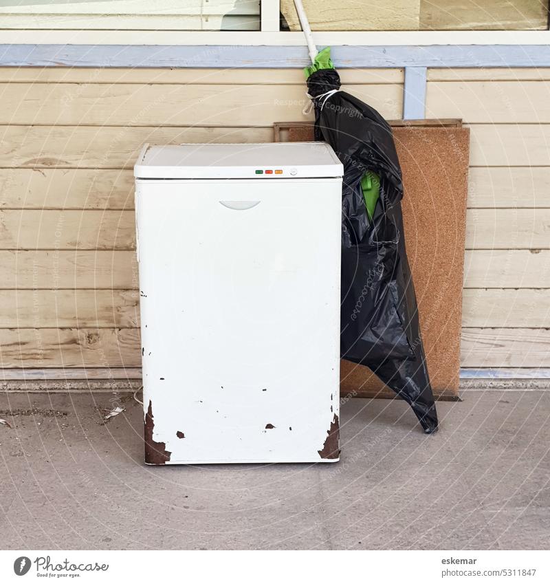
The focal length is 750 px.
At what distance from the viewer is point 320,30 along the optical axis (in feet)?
8.68

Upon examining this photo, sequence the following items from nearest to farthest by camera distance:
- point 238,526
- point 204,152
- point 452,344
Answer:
point 238,526
point 204,152
point 452,344

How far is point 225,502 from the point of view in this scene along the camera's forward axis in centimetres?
211

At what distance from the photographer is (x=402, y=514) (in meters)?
2.04

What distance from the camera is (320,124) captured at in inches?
101

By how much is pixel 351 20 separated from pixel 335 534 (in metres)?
1.74

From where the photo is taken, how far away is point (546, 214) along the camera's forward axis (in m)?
2.79

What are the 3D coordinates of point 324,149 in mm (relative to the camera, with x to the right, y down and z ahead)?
(156, -445, 2344)

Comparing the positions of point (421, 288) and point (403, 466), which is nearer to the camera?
point (403, 466)

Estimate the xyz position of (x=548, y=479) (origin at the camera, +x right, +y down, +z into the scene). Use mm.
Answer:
(808, 553, 2215)

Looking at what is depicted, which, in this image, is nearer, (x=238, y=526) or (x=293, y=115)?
(x=238, y=526)

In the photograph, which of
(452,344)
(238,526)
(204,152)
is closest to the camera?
(238,526)

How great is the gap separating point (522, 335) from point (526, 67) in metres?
0.99

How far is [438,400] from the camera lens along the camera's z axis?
9.16 feet

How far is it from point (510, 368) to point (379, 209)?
3.12ft

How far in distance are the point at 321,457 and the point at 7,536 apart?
91 cm

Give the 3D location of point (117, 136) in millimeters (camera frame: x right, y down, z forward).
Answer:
(-564, -557, 2688)

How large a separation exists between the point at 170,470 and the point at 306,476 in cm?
41

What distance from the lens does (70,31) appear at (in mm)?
2617

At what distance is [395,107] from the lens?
269cm

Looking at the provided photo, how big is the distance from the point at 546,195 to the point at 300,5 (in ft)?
3.70

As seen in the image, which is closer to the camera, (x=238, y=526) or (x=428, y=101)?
(x=238, y=526)

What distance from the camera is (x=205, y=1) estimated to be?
2635 millimetres
